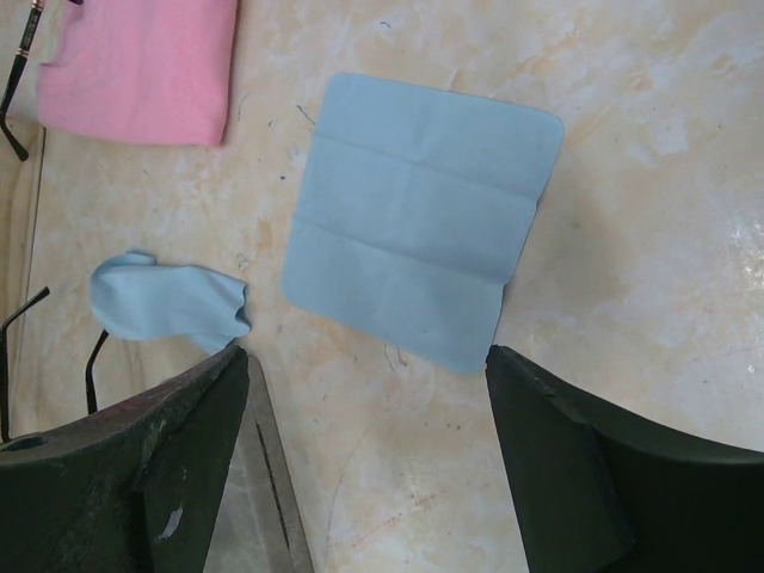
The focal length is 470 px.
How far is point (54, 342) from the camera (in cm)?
42.3
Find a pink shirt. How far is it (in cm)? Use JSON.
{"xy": [136, 74], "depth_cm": 31.3}
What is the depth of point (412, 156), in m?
0.244
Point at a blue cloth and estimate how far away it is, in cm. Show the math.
Pixel: (141, 299)
Opposite edges: (165, 335), (176, 266)
Size in pixels = √((176 - 165)² + (335 - 266)²) = 70 px
Actual size ≈ 5.0 cm
Distance from the camera = focal length × actual size / size in pixels = 470 × 5.0 / 70 = 33.6 cm
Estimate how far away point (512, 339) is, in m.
0.226
